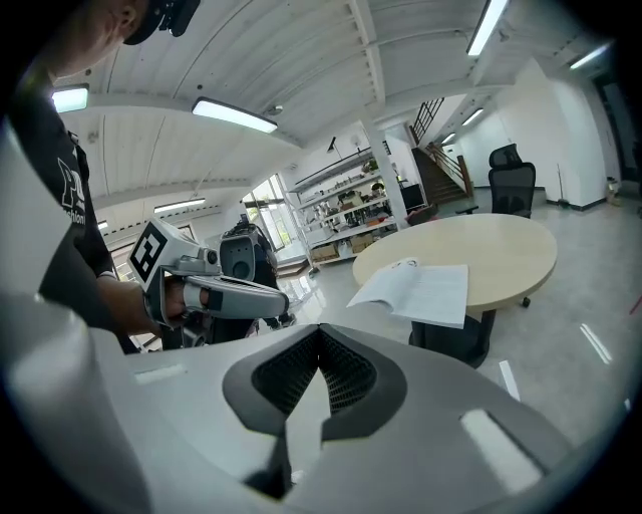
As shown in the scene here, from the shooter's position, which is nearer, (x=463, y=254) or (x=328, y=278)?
(x=463, y=254)

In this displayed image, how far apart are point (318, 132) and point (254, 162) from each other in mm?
1619

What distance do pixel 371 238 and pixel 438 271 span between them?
2354 millimetres

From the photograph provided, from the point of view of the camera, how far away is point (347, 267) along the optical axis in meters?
2.898

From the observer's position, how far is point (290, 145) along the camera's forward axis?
105.26 inches

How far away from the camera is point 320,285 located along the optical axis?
8.441 ft

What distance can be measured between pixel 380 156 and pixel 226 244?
2773mm

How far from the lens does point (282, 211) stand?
703.6 cm

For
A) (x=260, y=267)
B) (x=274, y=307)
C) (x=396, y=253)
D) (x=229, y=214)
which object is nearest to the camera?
(x=274, y=307)

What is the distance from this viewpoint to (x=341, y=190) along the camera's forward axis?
2.817 metres

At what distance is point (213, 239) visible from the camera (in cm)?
415.0

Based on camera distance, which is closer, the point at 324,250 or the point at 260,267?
the point at 260,267

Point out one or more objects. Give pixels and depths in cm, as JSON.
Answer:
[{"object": "book", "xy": [417, 286], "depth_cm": 40.6}]

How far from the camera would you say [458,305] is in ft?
0.884

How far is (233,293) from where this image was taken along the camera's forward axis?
0.129m

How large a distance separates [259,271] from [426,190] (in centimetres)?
592.8

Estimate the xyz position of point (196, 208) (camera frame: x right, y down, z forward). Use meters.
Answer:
(-4.104, -1.443, 4.040)

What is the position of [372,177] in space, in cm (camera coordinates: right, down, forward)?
(89.8, -132.9, 245.5)
